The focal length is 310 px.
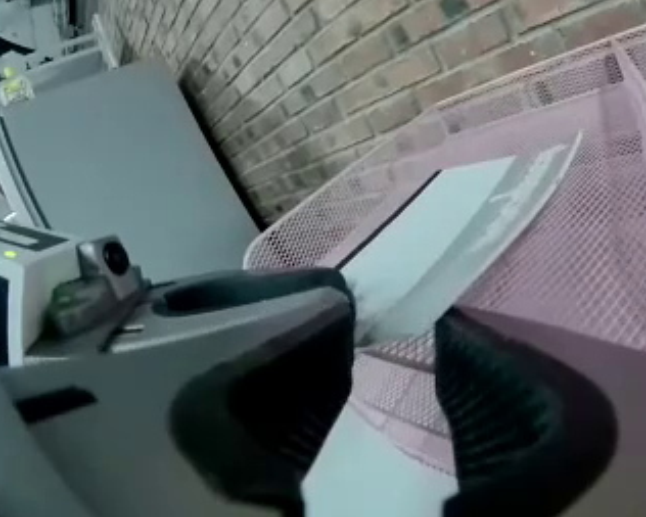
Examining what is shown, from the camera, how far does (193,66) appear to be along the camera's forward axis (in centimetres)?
80.7

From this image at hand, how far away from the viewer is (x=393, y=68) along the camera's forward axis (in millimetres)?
422

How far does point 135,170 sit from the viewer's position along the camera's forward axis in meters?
0.760

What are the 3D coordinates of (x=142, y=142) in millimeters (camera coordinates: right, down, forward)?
(-495, -276, 759)

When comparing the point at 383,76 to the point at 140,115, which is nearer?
the point at 383,76

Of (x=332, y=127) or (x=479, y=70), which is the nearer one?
(x=479, y=70)

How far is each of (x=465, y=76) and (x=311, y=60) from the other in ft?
1.020

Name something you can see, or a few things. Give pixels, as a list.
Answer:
- notebook (460, 211)

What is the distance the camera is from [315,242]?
23.6cm

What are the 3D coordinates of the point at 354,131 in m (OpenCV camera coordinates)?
(0.056, -0.246, 0.570)

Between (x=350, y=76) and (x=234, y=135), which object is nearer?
(x=350, y=76)

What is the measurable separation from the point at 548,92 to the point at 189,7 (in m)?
0.909

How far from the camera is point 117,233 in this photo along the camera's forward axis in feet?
2.440

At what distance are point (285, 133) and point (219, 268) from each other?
0.424 metres

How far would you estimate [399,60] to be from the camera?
1.329ft

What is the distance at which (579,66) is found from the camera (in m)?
0.239

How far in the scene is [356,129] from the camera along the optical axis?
22.10 inches

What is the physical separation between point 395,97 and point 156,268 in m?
0.714
